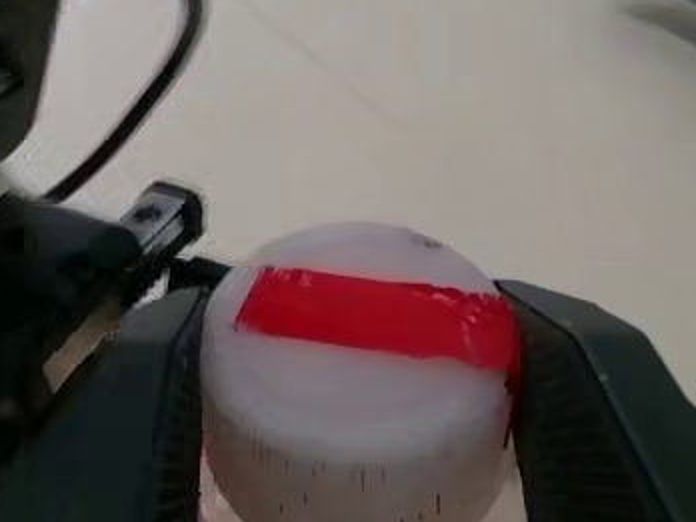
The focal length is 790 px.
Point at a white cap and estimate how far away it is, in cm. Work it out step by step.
Pixel: (357, 457)
Edge pixels: (204, 405), (505, 386)
Apparent span = sqrt((505 - 204)**2 + (405 - 386)**2) = 302 px
Real span ~ 3.2 cm
Distance = focal length * real span / apparent span = 790 * 3.2 / 302 = 8.4 cm
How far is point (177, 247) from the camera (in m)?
0.169
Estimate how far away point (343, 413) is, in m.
0.081
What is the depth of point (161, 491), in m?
0.065
